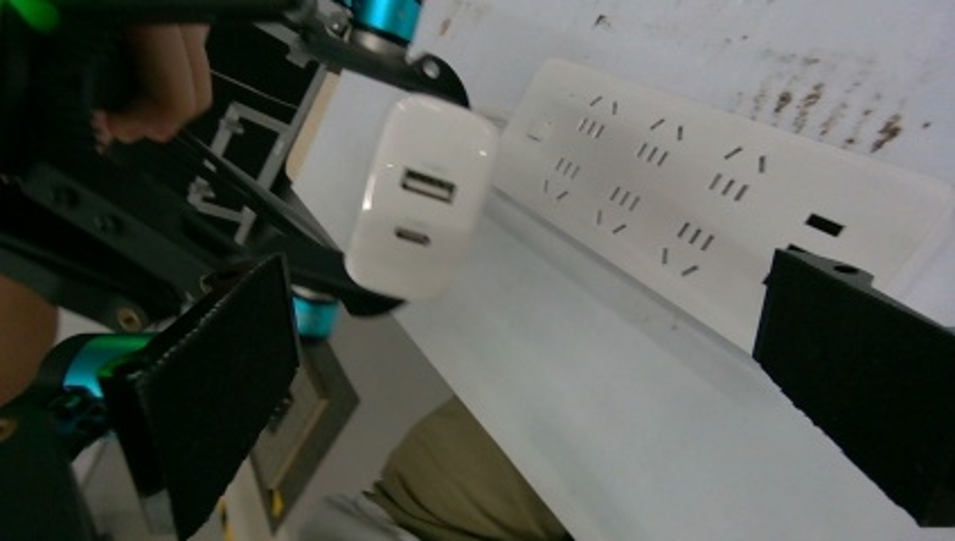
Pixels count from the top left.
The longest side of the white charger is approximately 46 millimeters.
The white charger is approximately 25 millimeters in width.
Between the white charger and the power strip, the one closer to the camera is the white charger.
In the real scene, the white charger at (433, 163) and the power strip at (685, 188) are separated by 158 millimeters, point to point.
